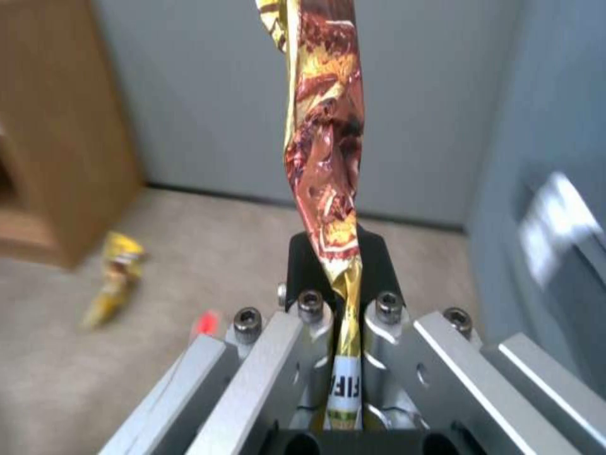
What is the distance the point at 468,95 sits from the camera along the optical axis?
24.14 inches

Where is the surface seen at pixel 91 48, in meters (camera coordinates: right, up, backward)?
(-0.512, 0.327, -0.743)

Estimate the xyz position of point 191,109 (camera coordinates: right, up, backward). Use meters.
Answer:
(-0.297, 0.237, -0.821)

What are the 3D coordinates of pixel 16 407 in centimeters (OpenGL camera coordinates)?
(-49.2, -23.1, -52.8)

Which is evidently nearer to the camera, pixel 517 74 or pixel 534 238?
pixel 534 238

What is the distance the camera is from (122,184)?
881 millimetres

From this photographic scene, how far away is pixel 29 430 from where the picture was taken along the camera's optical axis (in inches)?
19.62

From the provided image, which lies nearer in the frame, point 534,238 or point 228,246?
point 534,238

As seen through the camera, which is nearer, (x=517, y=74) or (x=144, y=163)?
(x=517, y=74)

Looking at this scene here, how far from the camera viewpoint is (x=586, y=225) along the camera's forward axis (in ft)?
1.09

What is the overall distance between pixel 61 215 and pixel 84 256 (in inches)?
4.01

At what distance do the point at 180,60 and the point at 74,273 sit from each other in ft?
1.53

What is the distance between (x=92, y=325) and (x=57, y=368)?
0.273 feet

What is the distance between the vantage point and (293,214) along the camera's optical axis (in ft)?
2.89

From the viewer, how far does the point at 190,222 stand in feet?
2.78

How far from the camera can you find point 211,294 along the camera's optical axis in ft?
2.22

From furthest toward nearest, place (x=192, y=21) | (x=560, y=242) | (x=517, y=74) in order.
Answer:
(x=192, y=21) → (x=517, y=74) → (x=560, y=242)

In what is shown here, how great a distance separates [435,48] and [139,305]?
0.72 m

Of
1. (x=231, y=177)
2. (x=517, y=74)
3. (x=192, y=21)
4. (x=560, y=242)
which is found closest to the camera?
(x=560, y=242)

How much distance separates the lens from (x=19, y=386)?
557mm

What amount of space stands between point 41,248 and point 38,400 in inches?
13.25

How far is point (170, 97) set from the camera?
820mm

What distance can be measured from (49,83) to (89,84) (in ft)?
0.32
